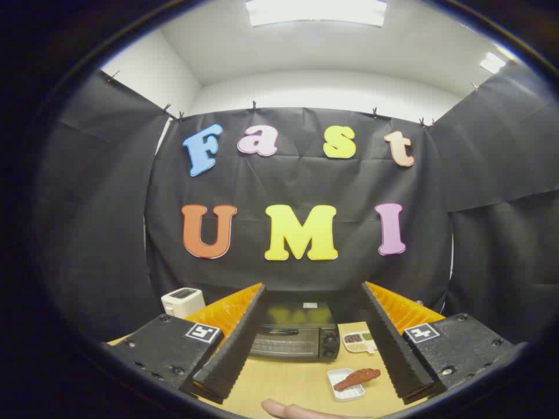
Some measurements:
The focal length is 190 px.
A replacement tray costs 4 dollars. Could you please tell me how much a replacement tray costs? 4 dollars
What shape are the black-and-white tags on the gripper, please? They are square.
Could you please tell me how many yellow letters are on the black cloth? There are two yellow letters on the cloth.
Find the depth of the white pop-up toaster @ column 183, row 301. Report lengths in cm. About 59.3 cm.
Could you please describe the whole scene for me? A two-fingered gripper with black and orange jaws reaches toward a light wooden table holding a dark toaster oven, a white appliance and small white trays, one with a reddish-brown item on it. Behind the table, black cloth hangs with large colourful letters reading "Fast UMI". Part of a person's hand is visible at the bottom edge.
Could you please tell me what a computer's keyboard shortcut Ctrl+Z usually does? It usually undoes the last action.
